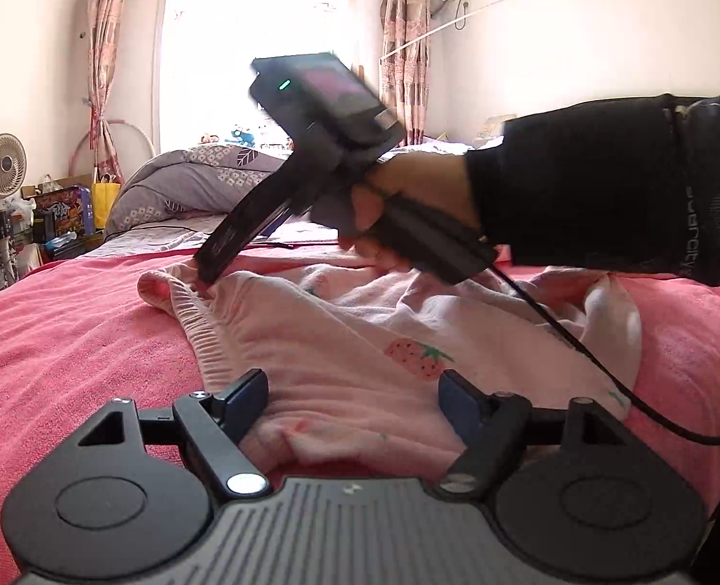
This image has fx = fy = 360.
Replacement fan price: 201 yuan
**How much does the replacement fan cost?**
The replacement fan costs 201 yuan.

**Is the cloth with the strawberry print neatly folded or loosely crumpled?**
Loosely crumpled

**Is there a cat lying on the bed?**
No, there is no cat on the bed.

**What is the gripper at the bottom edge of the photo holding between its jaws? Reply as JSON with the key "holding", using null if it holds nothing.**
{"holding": null}

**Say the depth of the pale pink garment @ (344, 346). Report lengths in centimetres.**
16.4 cm

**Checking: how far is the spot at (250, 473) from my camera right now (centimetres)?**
6.4 cm

